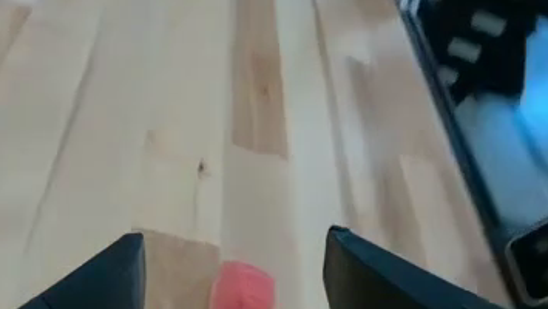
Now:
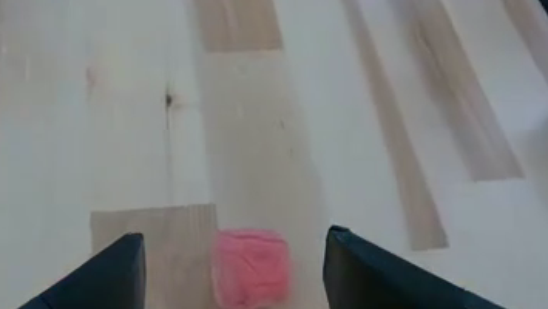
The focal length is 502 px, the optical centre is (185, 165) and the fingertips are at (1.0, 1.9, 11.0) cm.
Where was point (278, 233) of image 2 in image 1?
[266, 272]
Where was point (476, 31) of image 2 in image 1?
[421, 193]
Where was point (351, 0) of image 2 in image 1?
[340, 145]
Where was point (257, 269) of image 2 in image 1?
[246, 292]
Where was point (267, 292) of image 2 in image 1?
out of view
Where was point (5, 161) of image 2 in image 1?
[74, 173]
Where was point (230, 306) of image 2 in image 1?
out of view
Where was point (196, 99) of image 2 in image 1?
[220, 173]
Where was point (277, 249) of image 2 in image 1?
[264, 281]
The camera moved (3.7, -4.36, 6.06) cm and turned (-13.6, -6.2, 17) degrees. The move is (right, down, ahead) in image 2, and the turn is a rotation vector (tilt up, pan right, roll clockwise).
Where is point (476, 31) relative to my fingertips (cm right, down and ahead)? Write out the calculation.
Match in image 1: (421, 193)
Lens distortion: small
Corrected for the turn = (421, 193) rotated by (13.6, 6.2, -17) degrees = (479, -14)
Shift in y = -14 - 31 = -45 px
Pixels from centre = -14 - 165 = -179 px
Depth = (focal length × move down - pixels from centre × move ahead) / shift = (502 × (-4.36) - (-179) × 6.06) / (-45) = (-2188.72 - (-1084.74)) / (-45) = -1103.98 / (-45) = 24.5 cm
Right of the camera ≈ 14.4 cm
Down from the camera ≈ -6.6 cm
Offset = (right, down, depth) - fingertips = (14.4, -6.6, 24.5) - (1.0, 1.9, 11.0) = (13.4, -8.5, 13.5) cm
Would closing now pinch that exact spot? no
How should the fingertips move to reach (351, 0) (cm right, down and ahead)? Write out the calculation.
Match in image 1: (340, 145)
Lens distortion: small
Corrected for the turn = (340, 145) rotated by (13.6, 6.2, -17) degrees = (378, -38)
Shift in y = -38 - 0 = -38 px
Pixels from centre = -38 - 165 = -203 px
Depth = (focal length × move down - pixels from centre × move ahead) / shift = (502 × (-4.36) - (-203) × 6.06) / (-38) = (-2188.72 - (-1230.18)) / (-38) = -958.54 / (-38) = 25.2 cm
Right of the camera = (x - centre x) × depth / focal length = (351 - 185) × 25.2 / 502 = 8.3 cm
Down from the camera = (y - centre y) × depth / focal length = (0 - 165) × 25.2 / 502 = -8.3 cm
Offset = (right, down, depth) - fingertips = (8.3, -8.3, 25.2) - (1.0, 1.9, 11.0) = (7.3, -10.2, 14.2) cm
Would closing now pinch that exact spot? no
